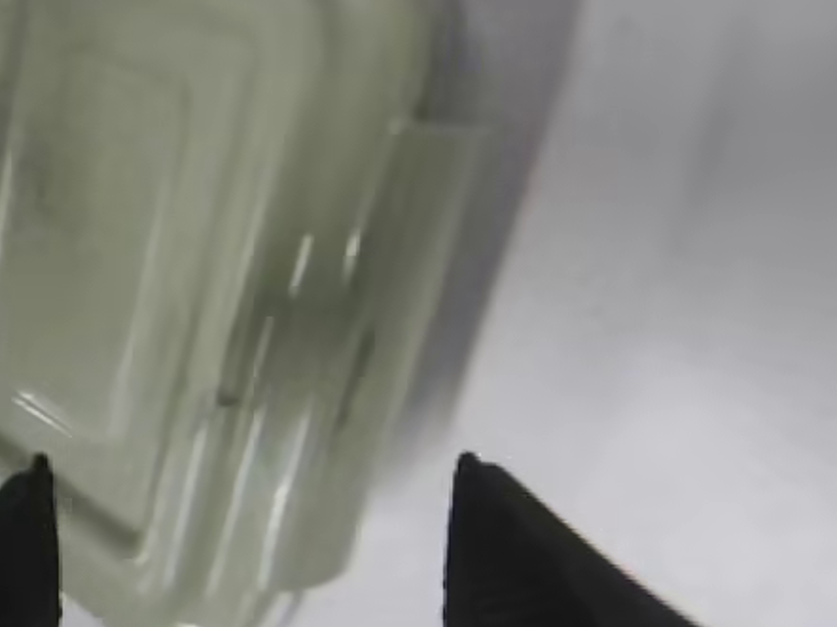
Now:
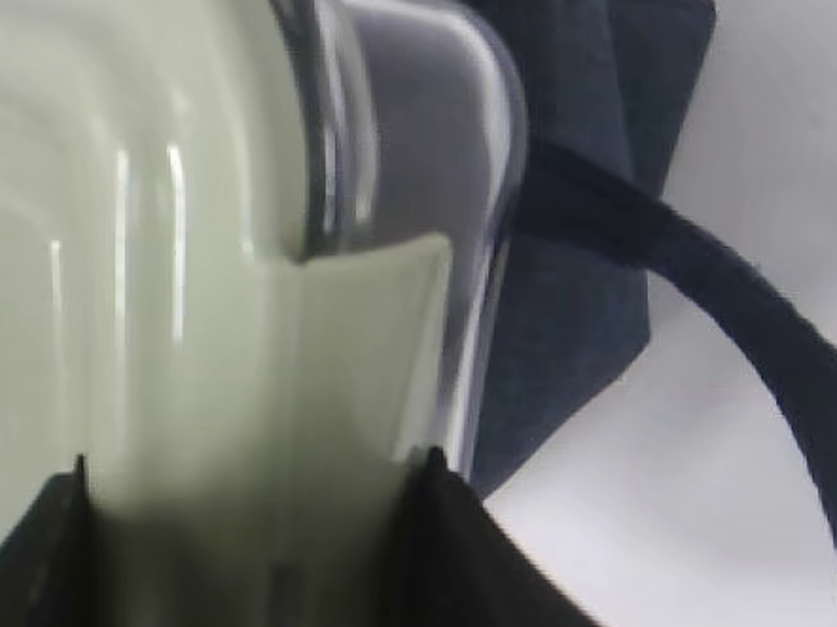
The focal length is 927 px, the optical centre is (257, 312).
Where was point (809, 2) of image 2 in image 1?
out of view
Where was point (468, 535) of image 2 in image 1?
on the gripper
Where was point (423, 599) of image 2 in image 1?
on the gripper
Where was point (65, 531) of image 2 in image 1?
on the gripper
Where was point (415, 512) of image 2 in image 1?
on the gripper
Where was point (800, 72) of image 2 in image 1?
out of view
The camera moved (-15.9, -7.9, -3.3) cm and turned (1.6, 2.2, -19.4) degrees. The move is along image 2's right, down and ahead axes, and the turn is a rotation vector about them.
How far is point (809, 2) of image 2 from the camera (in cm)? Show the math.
Match in image 1: out of view, so can't triangulate
Depth by eye ≈ 27.3 cm
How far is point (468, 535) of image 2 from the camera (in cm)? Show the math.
Match in image 1: it moves with the camera, so can't triangulate
Depth by eye ≈ 9.6 cm
